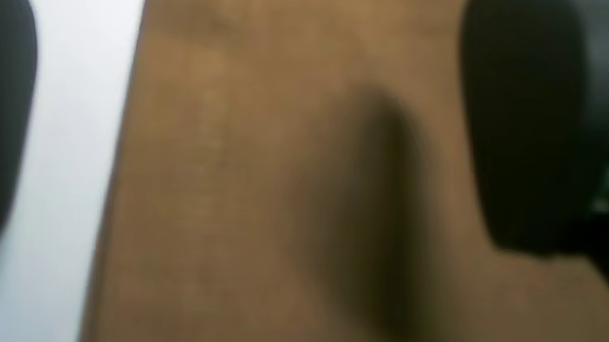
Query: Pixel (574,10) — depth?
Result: 70 millimetres.
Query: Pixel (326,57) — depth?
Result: 138 millimetres.
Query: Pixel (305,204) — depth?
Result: 134 millimetres.
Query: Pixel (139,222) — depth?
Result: 124 millimetres.
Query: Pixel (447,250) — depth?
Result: 142 millimetres.
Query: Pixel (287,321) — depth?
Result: 131 millimetres.
